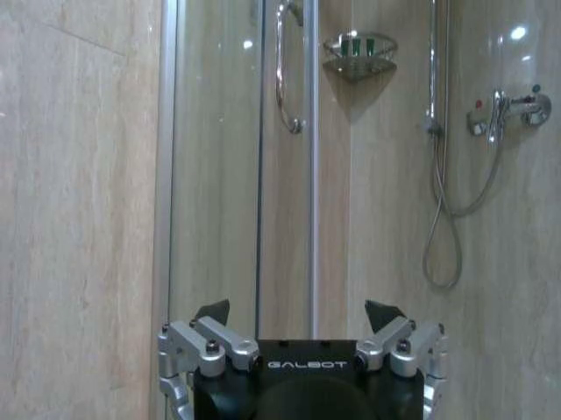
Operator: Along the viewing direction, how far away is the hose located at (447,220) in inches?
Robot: 40 in
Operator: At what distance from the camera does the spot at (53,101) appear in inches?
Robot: 24 in
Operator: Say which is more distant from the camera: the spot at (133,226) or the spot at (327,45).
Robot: The spot at (327,45)
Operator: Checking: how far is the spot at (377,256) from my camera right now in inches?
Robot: 47 in
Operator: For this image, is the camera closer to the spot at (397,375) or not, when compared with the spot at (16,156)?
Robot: Yes
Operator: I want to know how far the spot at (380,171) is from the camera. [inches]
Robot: 48 in
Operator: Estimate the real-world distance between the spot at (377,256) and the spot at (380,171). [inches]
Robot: 11 in
